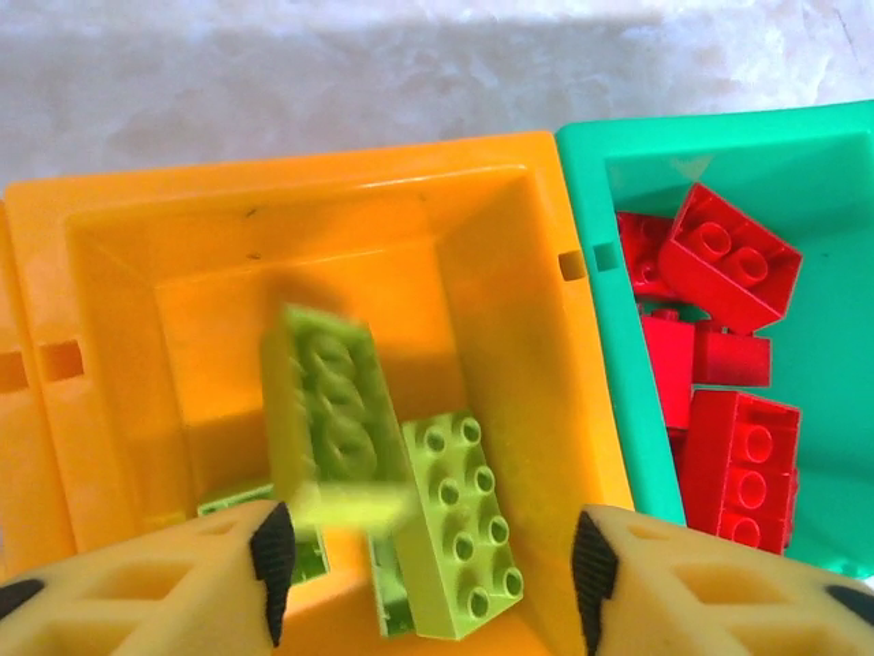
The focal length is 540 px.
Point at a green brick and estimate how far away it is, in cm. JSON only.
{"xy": [392, 604], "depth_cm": 17.4}
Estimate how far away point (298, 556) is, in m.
0.161
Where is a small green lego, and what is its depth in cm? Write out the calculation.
Pixel: (462, 580)
Edges: (424, 421), (475, 628)
Size in the image = sqrt((475 - 424)^2 + (628 - 421)^2) = 213 px
Physical size ≈ 6.3 cm
Depth = focal length * physical size / size in the image = 540 * 6.3 / 213 = 16.0 cm
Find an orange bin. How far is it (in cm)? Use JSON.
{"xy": [156, 274], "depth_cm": 15.3}
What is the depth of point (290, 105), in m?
0.193
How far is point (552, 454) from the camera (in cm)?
14.5
